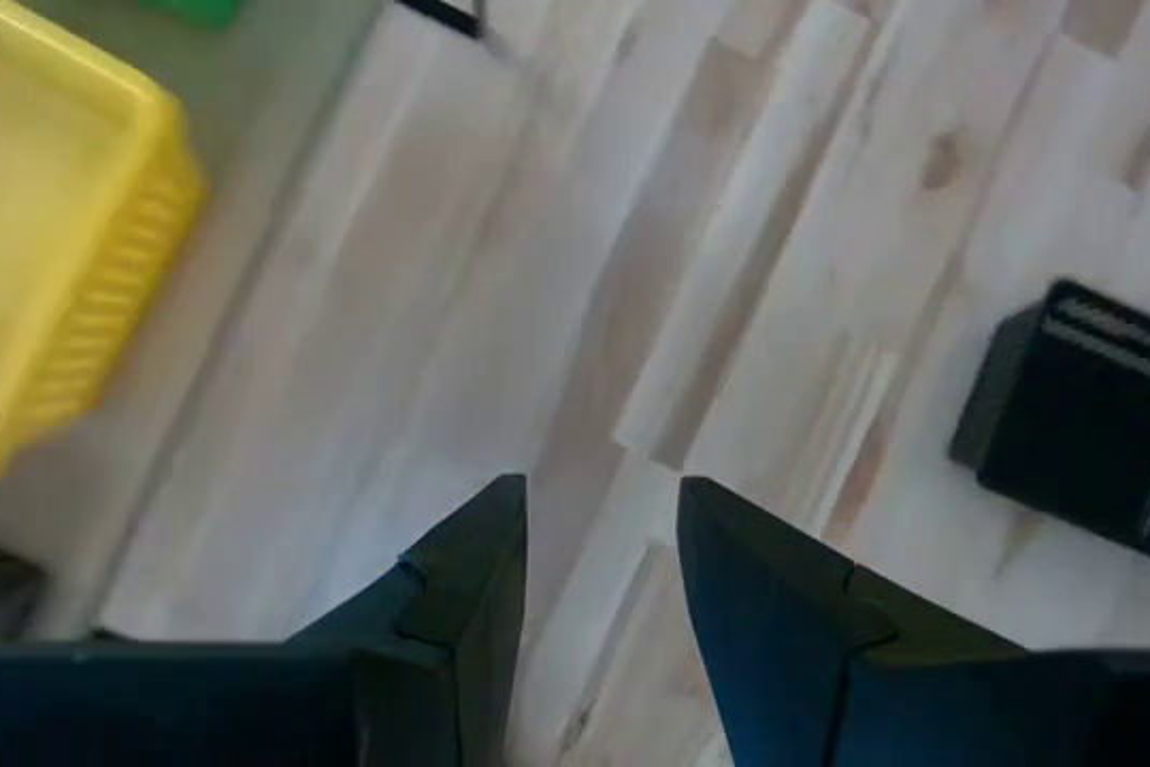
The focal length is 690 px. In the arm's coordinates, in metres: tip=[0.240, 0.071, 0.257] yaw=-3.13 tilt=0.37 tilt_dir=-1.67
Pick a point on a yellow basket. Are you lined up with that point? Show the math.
Yellow basket: pixel (33, 177)
Going straight down, the gripper lands at: (553, 436)
Gap right in the image: about -0.179 m
Gap up in the image: about 0.093 m
Image right, in the arm's axes = (cos(yaw), sin(yaw)) = (cos(-3.13), sin(-3.13)) = (-1.000, -0.012)
Image up, in the arm's axes = (-sin(yaw), cos(yaw)) = (0.012, -1.000)
Move = gap right * image right + gap up * image up = -0.179 * (-1.000, -0.012) + 0.093 * (0.012, -1.000) = (0.180, -0.091) m
Target = tip + move = (0.240, 0.071) + (0.180, -0.091) = (0.420, -0.020) m
Length of the move = sqrt(0.180^2 + (-0.091)^2) = 0.202 m
Lined up (within 0.02 m)? 0.202 >= 0.02, so no
